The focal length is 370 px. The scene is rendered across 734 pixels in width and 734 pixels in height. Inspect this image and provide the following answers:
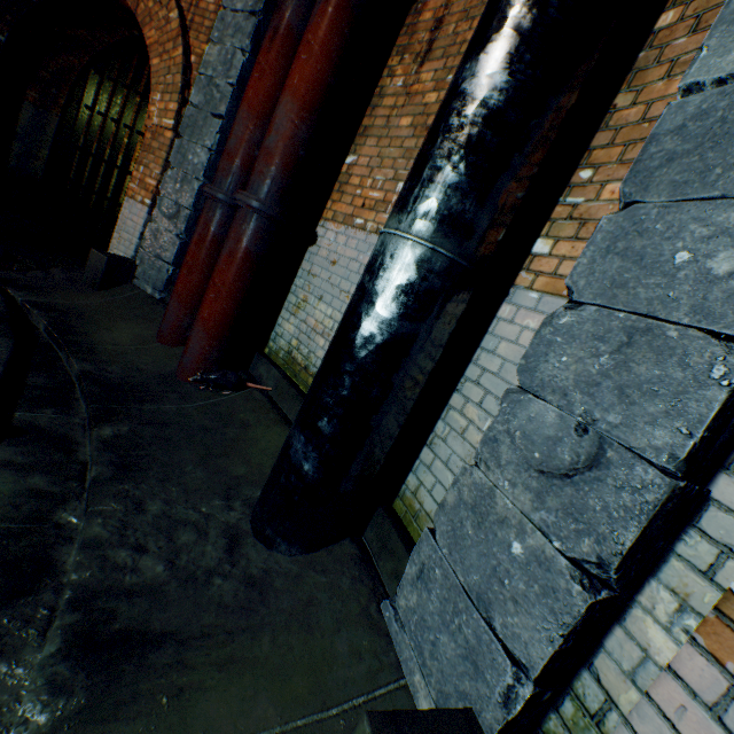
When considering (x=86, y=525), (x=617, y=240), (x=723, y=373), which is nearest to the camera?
(x=723, y=373)

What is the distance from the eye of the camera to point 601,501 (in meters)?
1.09

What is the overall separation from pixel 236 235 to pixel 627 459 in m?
3.32

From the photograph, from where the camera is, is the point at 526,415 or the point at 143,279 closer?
the point at 526,415

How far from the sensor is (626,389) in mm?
1133

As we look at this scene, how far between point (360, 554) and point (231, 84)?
5.29m

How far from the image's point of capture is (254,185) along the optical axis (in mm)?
3248

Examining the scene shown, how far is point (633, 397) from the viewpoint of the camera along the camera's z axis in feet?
3.63

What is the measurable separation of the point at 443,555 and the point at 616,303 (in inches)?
46.4

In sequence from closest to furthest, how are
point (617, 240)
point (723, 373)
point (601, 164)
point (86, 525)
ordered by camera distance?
point (723, 373) → point (617, 240) → point (601, 164) → point (86, 525)

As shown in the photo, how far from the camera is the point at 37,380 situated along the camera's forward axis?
9.69 feet

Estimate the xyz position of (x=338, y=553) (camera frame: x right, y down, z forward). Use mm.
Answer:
(-157, 1044, 2057)

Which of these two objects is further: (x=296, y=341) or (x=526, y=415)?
(x=296, y=341)

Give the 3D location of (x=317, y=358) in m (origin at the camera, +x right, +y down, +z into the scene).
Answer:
(-0.46, -0.08, 3.37)

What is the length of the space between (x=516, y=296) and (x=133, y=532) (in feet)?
7.78

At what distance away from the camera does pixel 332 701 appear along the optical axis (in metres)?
1.44

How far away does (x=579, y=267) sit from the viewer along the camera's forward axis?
1.43m

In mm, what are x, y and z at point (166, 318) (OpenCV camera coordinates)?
(-2228, -543, 4086)

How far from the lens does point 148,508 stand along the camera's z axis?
2125 millimetres

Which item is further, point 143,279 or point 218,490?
point 143,279

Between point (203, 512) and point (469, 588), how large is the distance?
1628 millimetres

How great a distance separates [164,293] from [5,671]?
4.41m

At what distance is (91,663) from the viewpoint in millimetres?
1368
